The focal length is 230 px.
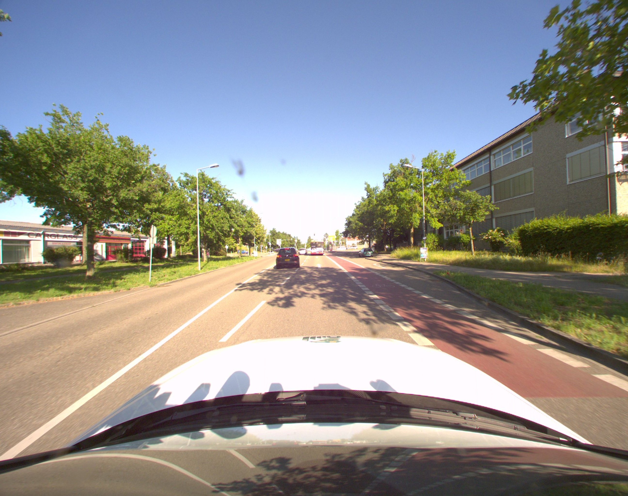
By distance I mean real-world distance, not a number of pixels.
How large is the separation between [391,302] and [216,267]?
17822 millimetres

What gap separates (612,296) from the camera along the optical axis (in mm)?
5895

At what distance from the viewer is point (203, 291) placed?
9326 mm

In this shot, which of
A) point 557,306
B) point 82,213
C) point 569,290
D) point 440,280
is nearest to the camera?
point 557,306

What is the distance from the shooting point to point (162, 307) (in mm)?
6826

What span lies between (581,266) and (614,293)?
6.05m

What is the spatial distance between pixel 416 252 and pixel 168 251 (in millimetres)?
32119

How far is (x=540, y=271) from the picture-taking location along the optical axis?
11.3 meters

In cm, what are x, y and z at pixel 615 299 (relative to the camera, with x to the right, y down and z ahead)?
(708, 124, 559)

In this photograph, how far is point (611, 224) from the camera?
1130 cm

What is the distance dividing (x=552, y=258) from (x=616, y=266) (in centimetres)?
227

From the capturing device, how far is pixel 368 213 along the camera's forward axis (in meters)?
38.7

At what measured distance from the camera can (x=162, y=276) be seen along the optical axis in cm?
1402

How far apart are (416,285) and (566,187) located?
19881 mm

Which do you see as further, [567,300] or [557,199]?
[557,199]

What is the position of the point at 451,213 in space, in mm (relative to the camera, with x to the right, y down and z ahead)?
(10250, -2511, 18077)

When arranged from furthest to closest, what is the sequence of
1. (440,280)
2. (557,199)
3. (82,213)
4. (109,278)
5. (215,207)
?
(215,207), (557,199), (109,278), (82,213), (440,280)

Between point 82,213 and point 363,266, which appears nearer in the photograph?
point 82,213

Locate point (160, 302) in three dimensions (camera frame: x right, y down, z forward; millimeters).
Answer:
(-5122, 1784, 7606)

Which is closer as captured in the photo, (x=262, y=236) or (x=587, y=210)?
(x=587, y=210)

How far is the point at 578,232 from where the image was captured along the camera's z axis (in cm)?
1264

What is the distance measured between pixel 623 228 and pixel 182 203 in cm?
2940

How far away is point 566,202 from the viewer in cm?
1912
